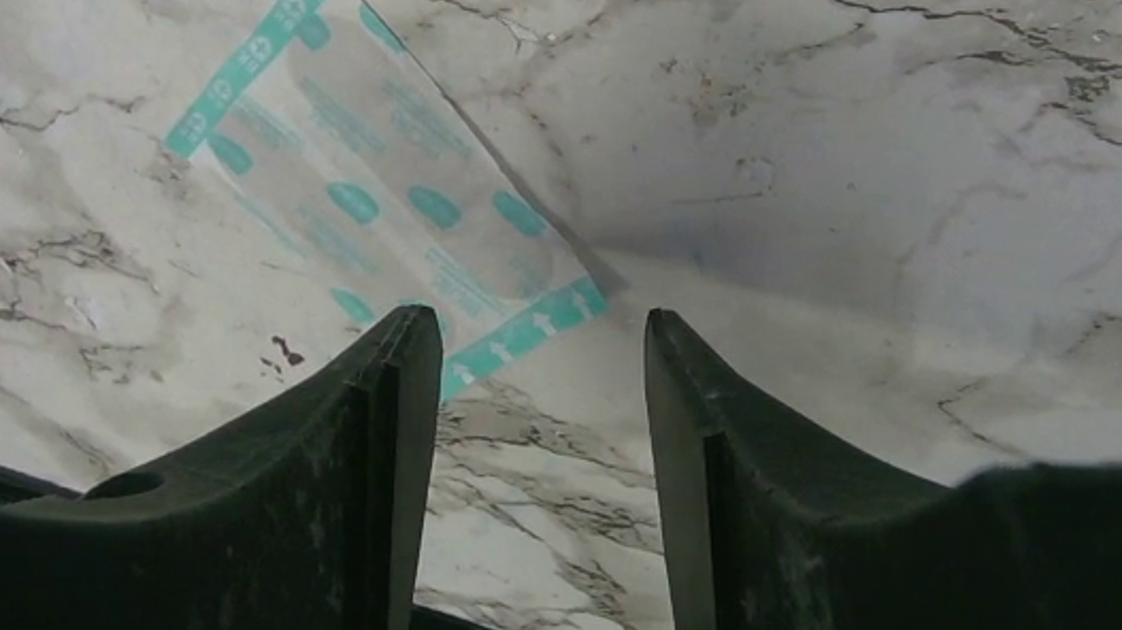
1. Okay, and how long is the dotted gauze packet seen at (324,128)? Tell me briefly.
90 millimeters end to end.
